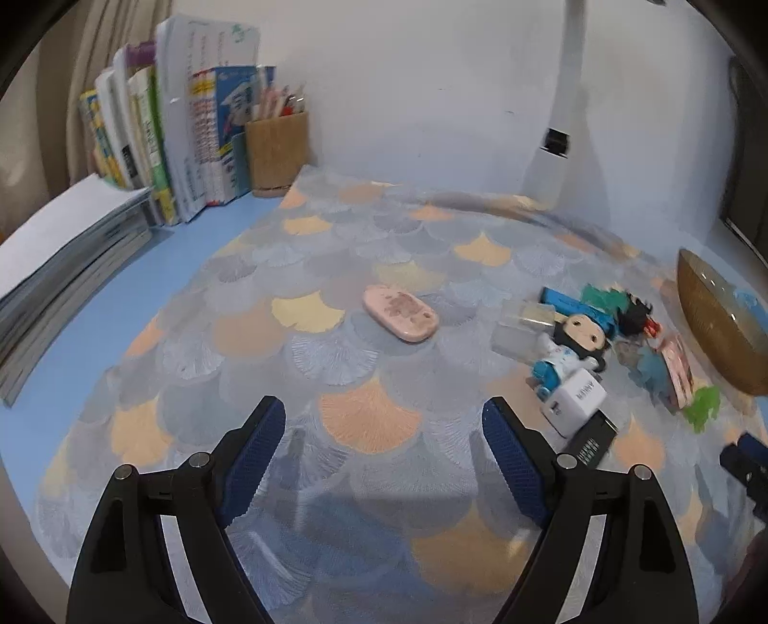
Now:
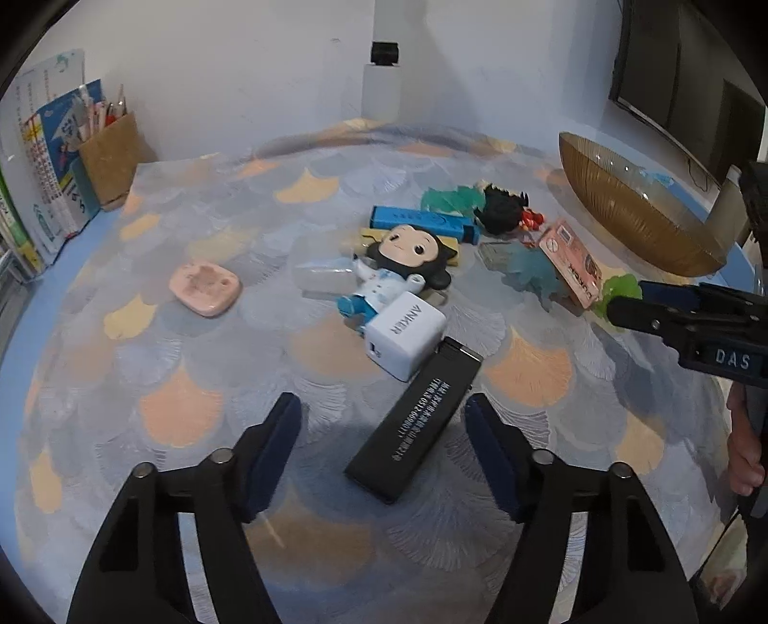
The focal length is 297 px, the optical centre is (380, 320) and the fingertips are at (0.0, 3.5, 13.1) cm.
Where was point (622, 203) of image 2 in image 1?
[718, 325]
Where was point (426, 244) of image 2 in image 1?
[598, 335]
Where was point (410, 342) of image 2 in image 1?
[588, 408]
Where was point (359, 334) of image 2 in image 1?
[536, 393]
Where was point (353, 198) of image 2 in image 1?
[522, 273]
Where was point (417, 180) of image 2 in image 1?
[571, 271]
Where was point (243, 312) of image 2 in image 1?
[440, 347]
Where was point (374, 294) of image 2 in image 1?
[560, 364]
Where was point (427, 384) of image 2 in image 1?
[585, 441]
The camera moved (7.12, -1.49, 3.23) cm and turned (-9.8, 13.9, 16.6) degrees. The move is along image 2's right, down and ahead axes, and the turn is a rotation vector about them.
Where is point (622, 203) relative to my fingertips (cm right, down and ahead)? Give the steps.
Match in image 1: (718, 325)
Lens distortion: too large to triangulate
Depth by eye ≈ 18.0 cm
Right of the camera ≈ 21.3 cm
Down from the camera ≈ -10.3 cm
From the fingertips = (right, down, depth) - fingertips = (21.3, -10.3, 18.0) - (0.0, 3.5, 13.1) = (21.3, -13.8, 4.9) cm
Would the fingertips close on that exact spot? no
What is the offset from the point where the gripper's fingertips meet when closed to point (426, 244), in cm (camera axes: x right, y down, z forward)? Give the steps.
Match in image 1: (598, 335)
Lens distortion: too large to triangulate
Depth by eye ≈ 15.0 cm
Right of the camera ≈ 2.4 cm
Down from the camera ≈ -4.0 cm
From the fingertips = (right, down, depth) - fingertips = (2.4, -4.0, 15.0) - (0.0, 3.5, 13.1) = (2.4, -7.5, 1.9) cm
Would the fingertips close on that exact spot? no
